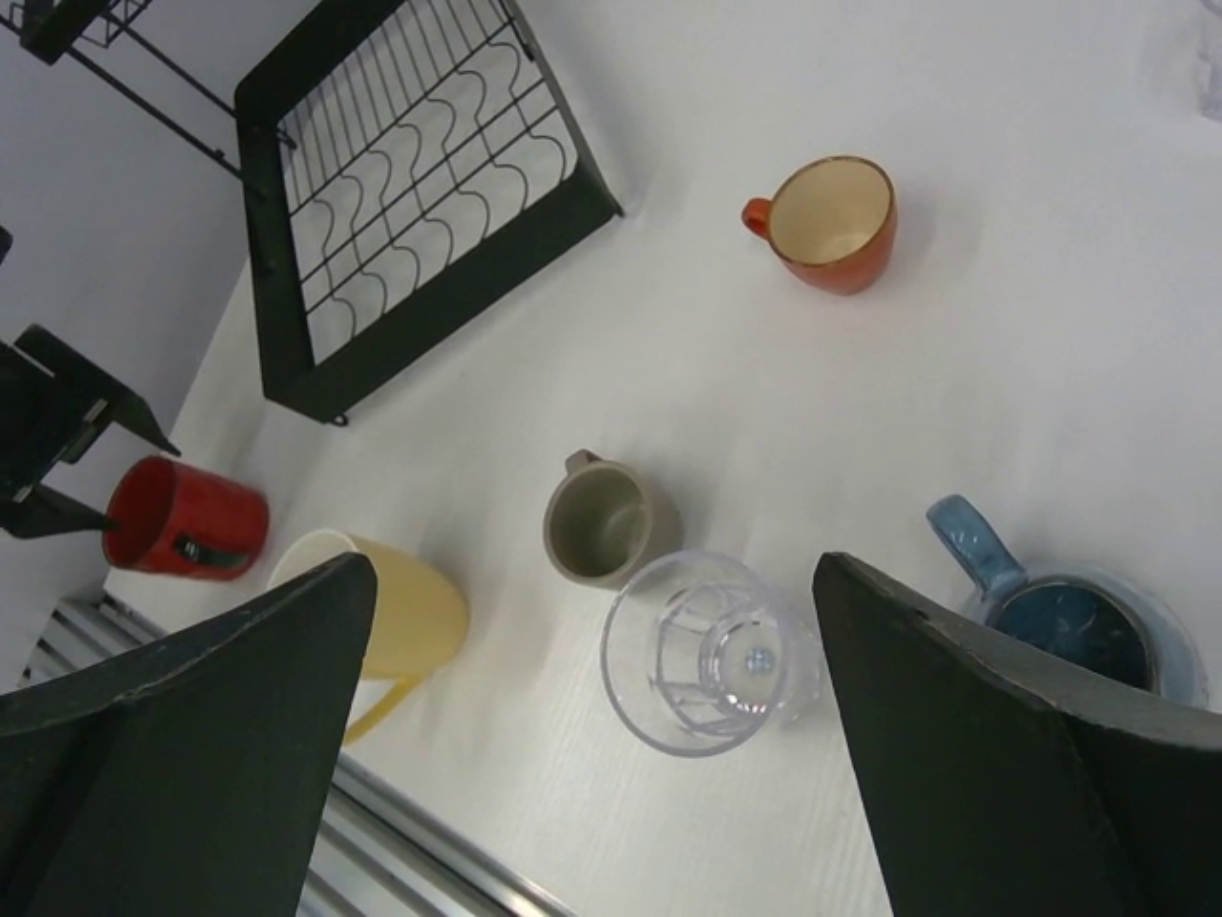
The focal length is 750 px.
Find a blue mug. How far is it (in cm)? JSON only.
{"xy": [1083, 616], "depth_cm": 26.0}
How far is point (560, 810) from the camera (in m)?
0.41
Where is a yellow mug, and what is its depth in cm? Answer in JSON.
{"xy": [422, 619], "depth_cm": 43.6}
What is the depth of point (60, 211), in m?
0.67
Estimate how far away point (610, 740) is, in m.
0.41
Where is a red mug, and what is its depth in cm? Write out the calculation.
Position in the image: (188, 524)
Opposite edges: (110, 507), (266, 533)
Size in pixels = √((266 - 110)² + (533 - 507)²) = 158 px
Real size ≈ 11.7 cm
Depth = focal length × real size / size in pixels = 750 × 11.7 / 158 = 55.5 cm
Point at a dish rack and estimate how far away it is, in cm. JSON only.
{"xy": [434, 176], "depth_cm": 60.3}
